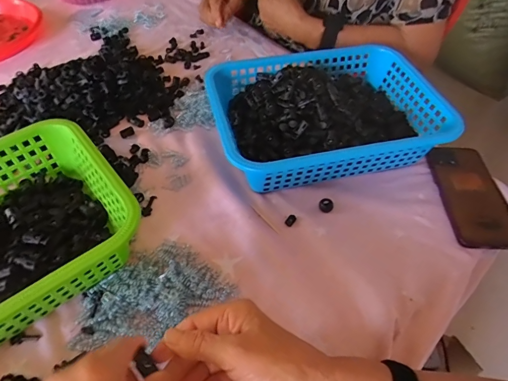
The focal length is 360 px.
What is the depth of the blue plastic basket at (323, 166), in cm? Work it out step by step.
Edges: (221, 144), (450, 102)
True span ≈ 32.8 cm
Span in pixels = √((450 - 221)² + (144 - 102)²) = 233 px
Distance = focal length · true span / span in pixels = 360 · 32.8 / 233 = 50.7 cm
